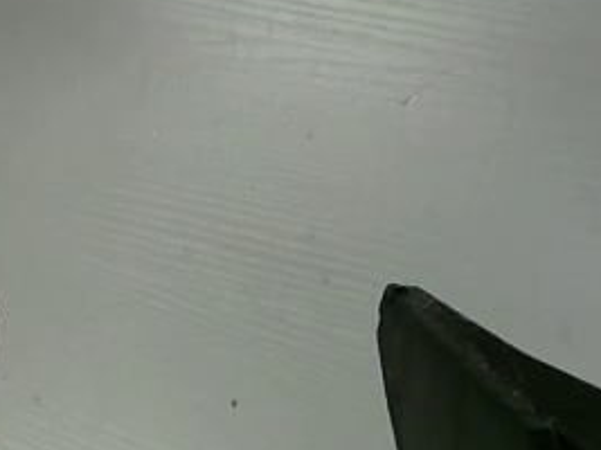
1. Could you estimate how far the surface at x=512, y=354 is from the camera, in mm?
113 mm from the camera.
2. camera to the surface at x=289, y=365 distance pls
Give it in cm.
The surface at x=289, y=365 sits about 32.0 cm away.
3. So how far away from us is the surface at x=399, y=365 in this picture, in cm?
About 13.7 cm.
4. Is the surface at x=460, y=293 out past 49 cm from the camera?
no
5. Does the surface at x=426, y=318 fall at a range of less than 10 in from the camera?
yes
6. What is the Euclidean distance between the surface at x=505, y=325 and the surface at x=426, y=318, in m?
It's about 0.185 m.
